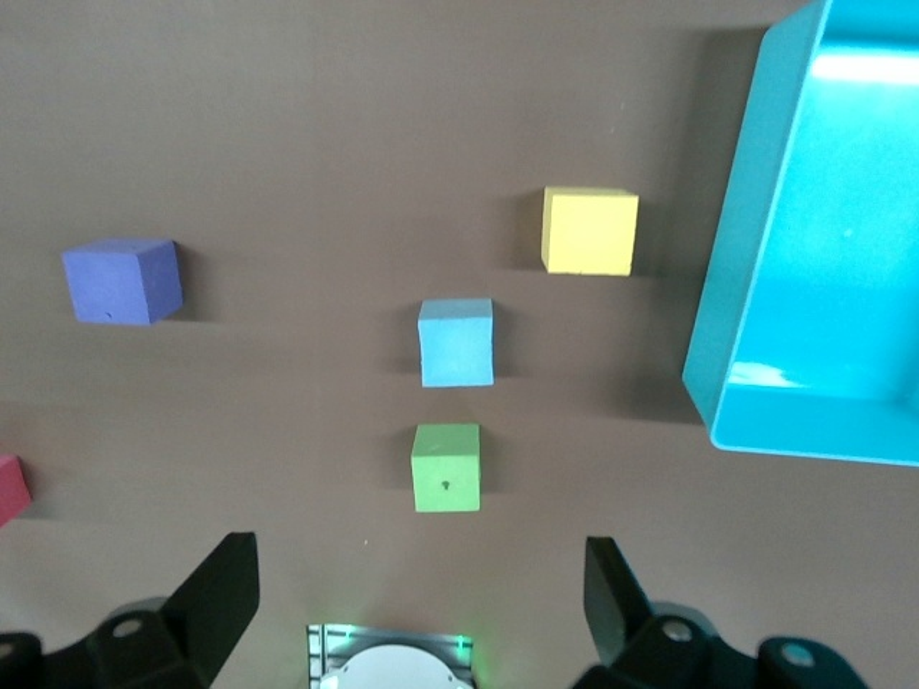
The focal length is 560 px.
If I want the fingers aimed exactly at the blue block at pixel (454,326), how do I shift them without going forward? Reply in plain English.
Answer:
Move 0.007 metres to the right and 0.043 metres up to align with the blue block at pixel (454,326).
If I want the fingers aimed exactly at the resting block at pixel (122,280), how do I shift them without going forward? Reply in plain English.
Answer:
Move 0.260 metres to the left and 0.080 metres up to align with the resting block at pixel (122,280).
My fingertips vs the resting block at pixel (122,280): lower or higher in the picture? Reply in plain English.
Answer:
In the picture, the fingertips appear lower than the resting block at pixel (122,280).
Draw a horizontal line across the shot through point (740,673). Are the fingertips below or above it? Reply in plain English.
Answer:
The fingertips appear above point (740,673) in the shot.
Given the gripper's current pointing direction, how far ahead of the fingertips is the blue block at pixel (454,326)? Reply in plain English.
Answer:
Around 0.291 metres to go.
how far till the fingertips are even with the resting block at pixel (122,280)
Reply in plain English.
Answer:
That'd be 0.293 metres.
